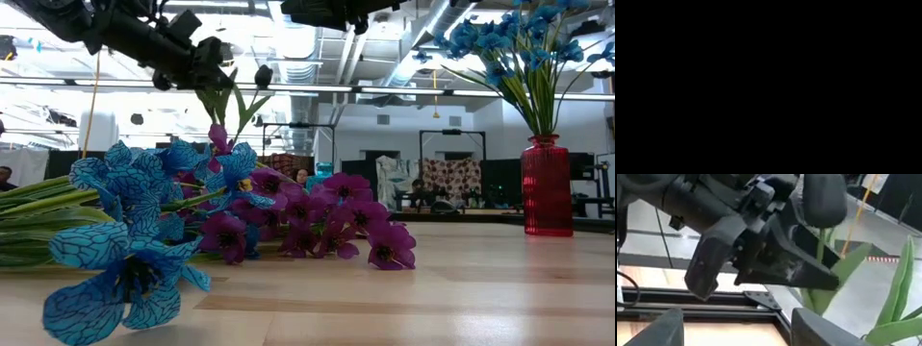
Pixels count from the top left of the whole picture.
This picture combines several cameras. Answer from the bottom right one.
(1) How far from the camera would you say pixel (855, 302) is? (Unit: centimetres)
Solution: About 297.0 cm
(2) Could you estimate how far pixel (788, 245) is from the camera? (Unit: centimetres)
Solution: About 27.6 cm
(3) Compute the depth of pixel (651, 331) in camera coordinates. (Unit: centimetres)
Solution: About 8.2 cm
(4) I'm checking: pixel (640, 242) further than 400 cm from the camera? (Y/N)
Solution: N
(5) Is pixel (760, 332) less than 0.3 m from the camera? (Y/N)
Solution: N
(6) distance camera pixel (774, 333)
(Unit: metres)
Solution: About 0.639 m
